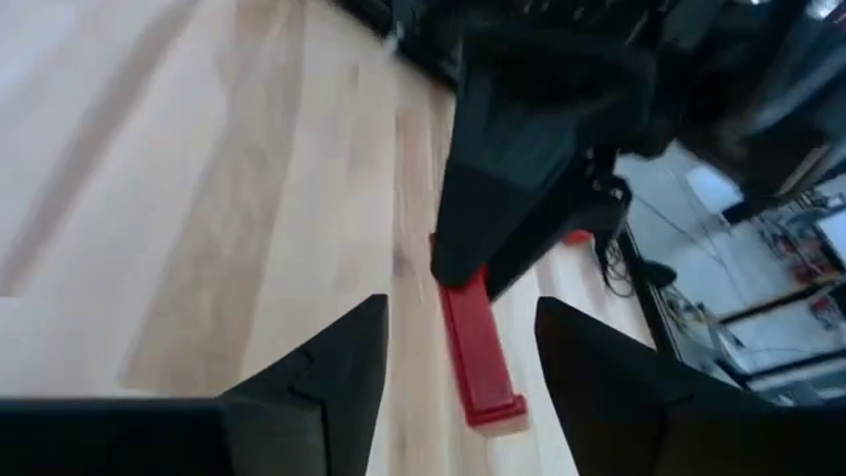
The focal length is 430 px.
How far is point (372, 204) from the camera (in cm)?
32.6
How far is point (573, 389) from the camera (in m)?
0.085
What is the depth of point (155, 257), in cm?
20.4
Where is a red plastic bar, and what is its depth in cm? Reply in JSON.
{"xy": [492, 402], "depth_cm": 11.2}
